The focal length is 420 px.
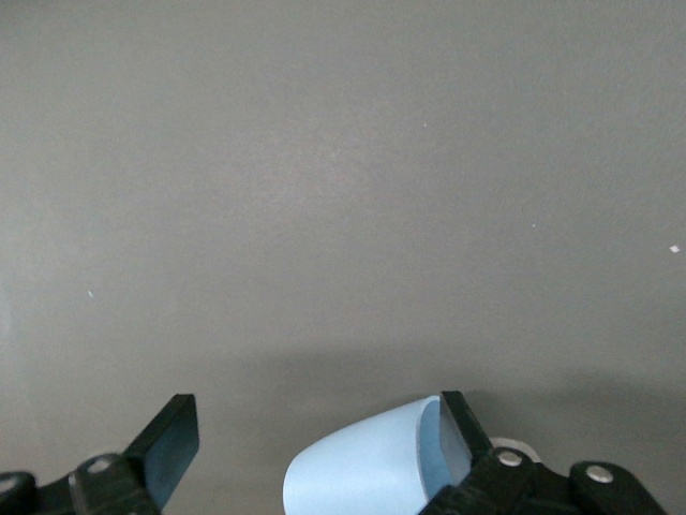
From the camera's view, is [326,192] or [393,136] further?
[326,192]

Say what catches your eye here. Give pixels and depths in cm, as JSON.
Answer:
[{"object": "cup", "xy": [364, 461], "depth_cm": 21.1}]

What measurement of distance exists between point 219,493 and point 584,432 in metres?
0.284

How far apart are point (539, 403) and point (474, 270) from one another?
3.30 inches

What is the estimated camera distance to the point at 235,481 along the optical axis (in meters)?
0.337

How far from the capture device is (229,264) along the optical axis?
0.317 m

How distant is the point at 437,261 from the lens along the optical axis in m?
0.252

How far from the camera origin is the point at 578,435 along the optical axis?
229mm

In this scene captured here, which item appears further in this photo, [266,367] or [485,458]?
[266,367]

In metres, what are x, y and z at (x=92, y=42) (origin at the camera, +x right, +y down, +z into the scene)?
(-0.218, -0.189, 0.354)

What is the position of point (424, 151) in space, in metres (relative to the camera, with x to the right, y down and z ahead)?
(0.047, -0.066, 0.248)

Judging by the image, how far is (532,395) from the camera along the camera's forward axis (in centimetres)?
23.7

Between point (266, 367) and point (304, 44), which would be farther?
point (266, 367)

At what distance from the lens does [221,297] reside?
0.324 metres

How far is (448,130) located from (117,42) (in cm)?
29.0

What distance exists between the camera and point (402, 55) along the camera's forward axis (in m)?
0.248

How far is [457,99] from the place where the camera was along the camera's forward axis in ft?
0.780

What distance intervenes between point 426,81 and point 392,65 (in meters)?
0.024
